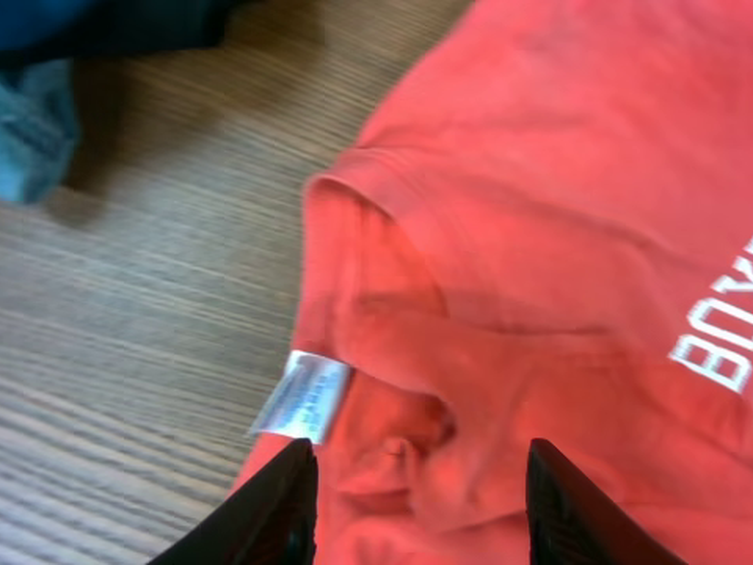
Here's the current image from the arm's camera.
Would the blue cloth at (2,126) be on the left or right hand side of a person looking over the camera's shoulder? Return JSON. -> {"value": "left"}
If the red cloth at (629,154) were pushed directly away from the centre of the photo, which way would it move in the image, left or right? Return JSON. -> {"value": "right"}
Which side edge, left or right, could the blue cloth at (2,126) reach only after the longer sideways trip? Return JSON. -> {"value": "right"}
